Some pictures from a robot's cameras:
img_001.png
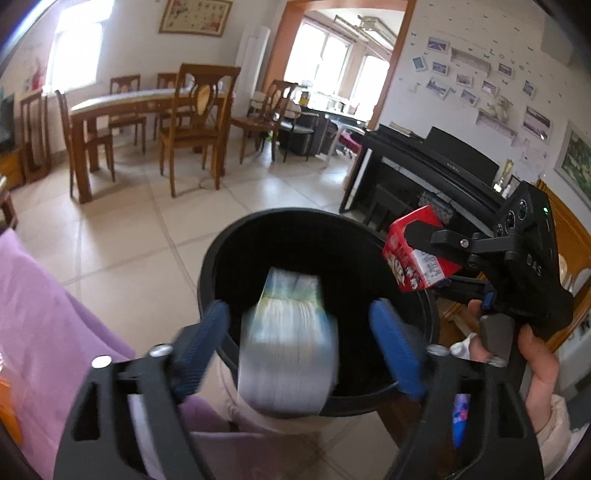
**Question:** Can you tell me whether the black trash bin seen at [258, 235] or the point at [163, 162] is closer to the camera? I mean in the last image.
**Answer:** The black trash bin seen at [258, 235].

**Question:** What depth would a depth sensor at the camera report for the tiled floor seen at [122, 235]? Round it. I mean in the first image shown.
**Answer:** 110 centimetres.

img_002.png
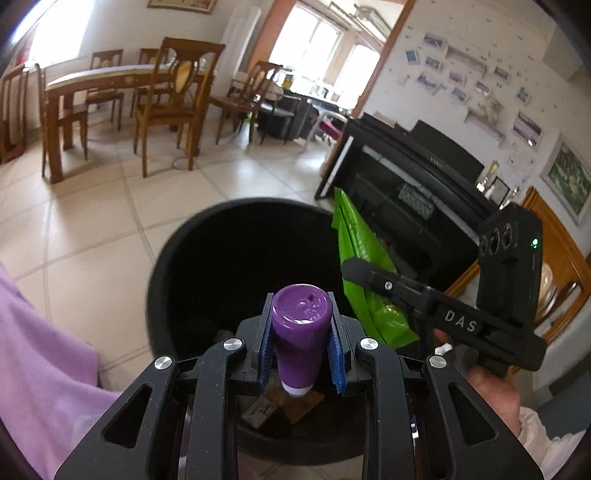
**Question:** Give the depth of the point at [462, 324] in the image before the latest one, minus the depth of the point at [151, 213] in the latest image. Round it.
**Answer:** -52 centimetres.

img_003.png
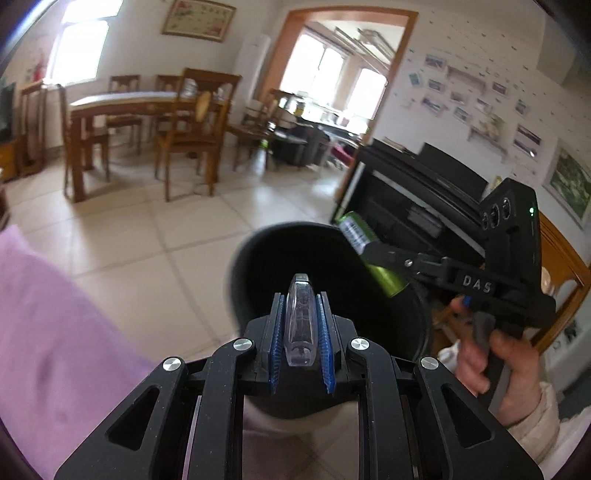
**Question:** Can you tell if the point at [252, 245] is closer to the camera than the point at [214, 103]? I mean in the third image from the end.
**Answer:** Yes.

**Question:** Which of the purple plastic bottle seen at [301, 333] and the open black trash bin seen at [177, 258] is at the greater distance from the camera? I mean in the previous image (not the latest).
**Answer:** The open black trash bin.

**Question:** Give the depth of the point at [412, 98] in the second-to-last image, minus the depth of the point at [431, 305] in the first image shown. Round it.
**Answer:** 123 centimetres.

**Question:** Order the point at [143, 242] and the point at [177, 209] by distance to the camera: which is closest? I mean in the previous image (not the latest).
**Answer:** The point at [143, 242].

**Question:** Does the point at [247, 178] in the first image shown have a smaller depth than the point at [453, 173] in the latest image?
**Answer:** No.

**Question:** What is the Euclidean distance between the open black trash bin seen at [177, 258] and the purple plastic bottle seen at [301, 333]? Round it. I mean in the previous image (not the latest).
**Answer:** 13 centimetres.

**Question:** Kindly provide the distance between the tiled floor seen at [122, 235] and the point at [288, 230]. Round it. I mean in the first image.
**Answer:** 131 centimetres.

